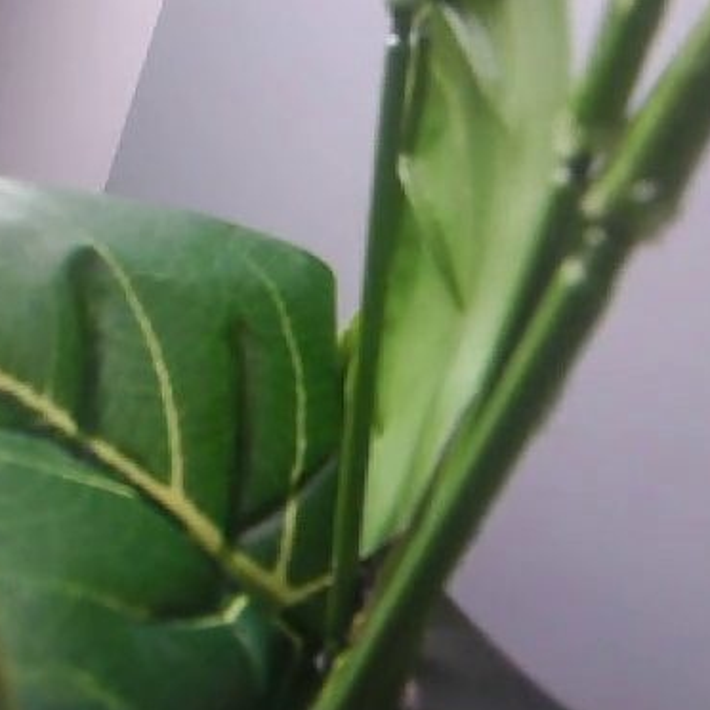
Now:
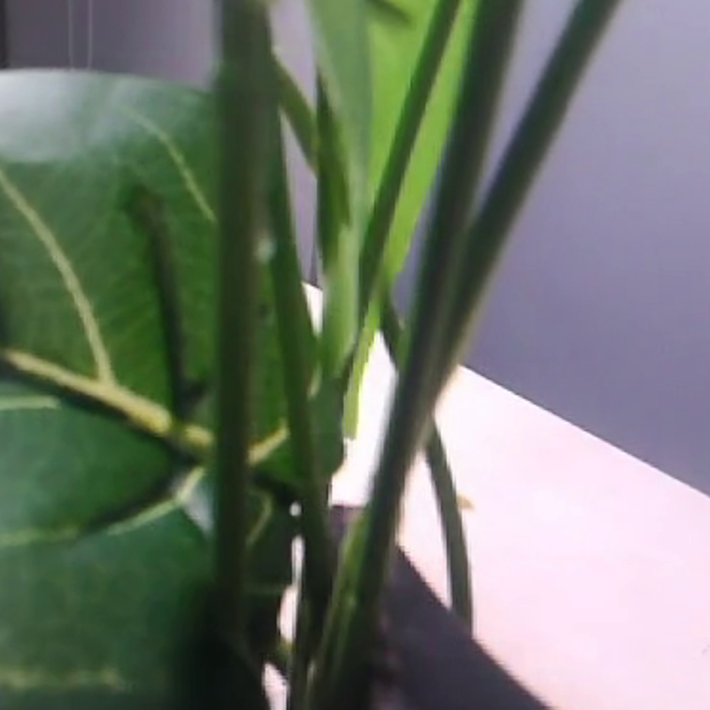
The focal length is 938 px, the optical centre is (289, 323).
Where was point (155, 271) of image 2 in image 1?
moved
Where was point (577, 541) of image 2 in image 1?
out of view
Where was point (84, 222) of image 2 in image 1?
moved
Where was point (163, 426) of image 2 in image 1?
moved
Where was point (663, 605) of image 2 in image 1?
out of view
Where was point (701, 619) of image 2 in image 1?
out of view
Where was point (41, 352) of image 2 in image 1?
moved
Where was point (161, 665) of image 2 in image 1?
on the gripper
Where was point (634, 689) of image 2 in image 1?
out of view
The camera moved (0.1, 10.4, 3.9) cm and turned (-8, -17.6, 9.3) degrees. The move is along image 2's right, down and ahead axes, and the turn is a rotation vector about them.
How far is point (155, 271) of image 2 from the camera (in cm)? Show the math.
Match in image 1: it moved, so can't triangulate
Depth by eye ≈ 8.6 cm
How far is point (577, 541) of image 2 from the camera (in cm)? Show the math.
Match in image 1: out of view, so can't triangulate
Depth by eye ≈ 50.3 cm
